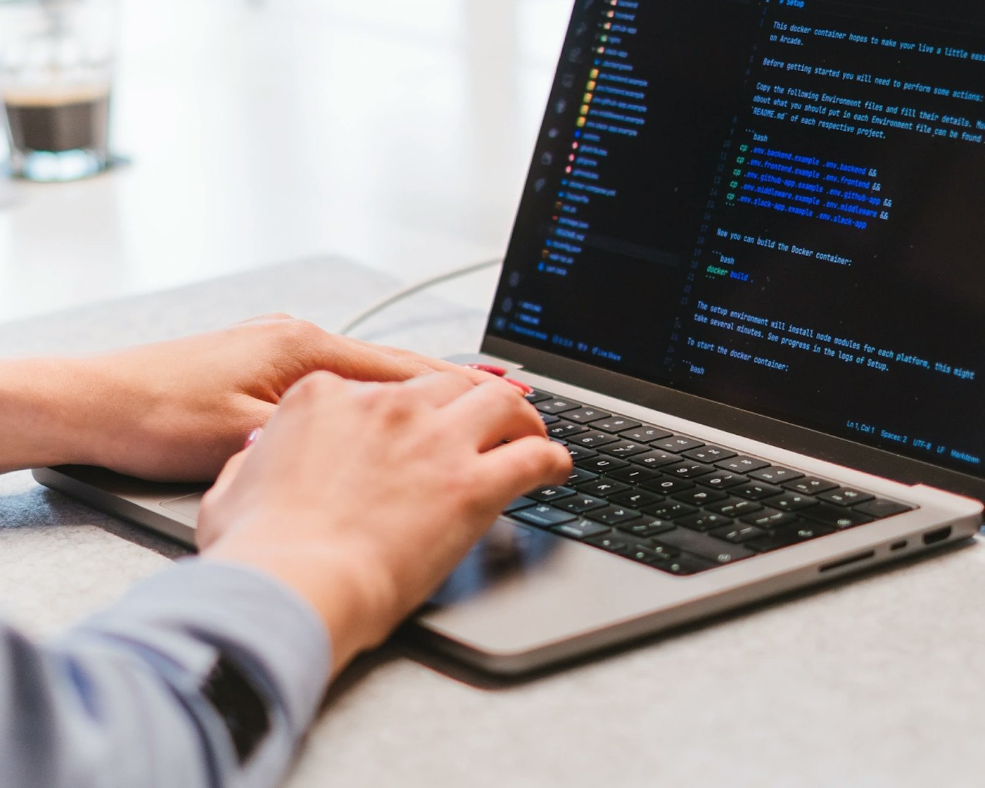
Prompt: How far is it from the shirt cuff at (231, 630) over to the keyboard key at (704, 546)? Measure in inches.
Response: 10 inches.

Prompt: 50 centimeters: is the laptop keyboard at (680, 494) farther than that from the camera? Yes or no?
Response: Yes.

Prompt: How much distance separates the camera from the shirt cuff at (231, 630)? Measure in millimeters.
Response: 693 millimeters.

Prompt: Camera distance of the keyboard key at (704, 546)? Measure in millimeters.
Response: 834 millimeters.

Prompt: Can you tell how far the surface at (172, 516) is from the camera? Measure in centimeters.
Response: 89 centimeters.

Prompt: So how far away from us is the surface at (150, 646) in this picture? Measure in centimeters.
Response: 70 centimeters.

